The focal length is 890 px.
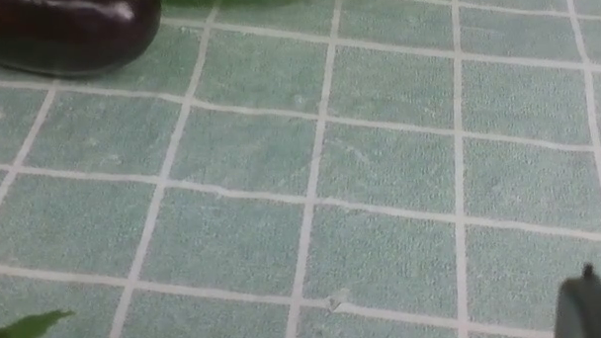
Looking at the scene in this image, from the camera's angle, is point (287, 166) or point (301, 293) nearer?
point (301, 293)

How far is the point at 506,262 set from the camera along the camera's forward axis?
0.272 metres

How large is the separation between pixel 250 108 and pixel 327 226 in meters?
0.059

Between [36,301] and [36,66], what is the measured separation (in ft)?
0.303

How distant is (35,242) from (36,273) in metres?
0.011

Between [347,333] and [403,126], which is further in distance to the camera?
[403,126]

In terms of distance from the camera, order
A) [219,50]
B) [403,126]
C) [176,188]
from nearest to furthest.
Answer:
[176,188] → [403,126] → [219,50]

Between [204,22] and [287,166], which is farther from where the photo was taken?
[204,22]

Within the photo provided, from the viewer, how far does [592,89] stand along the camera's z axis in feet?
1.081

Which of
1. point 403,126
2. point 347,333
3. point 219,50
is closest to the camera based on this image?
point 347,333

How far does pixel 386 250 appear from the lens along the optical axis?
27.2 centimetres

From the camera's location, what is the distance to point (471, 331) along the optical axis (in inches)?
9.98

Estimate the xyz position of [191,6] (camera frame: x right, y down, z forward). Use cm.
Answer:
(-4.3, -6.4, 35.2)

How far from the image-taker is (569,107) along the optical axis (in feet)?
1.055

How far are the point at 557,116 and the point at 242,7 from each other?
128mm

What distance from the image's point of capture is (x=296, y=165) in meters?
0.295

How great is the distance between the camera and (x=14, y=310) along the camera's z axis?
252mm

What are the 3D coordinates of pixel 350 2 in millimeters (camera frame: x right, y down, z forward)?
(20, -68, 361)

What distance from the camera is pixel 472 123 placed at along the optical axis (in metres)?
0.314

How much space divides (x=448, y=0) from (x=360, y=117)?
0.084 meters

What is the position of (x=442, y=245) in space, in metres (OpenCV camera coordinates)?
(0.043, 0.023, 0.275)

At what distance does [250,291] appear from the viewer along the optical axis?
259 mm

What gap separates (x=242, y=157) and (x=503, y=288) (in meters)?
0.093
